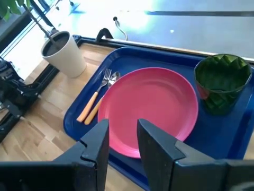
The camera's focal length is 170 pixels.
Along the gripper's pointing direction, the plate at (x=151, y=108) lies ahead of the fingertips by 32 centimetres.
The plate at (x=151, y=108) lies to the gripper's right.
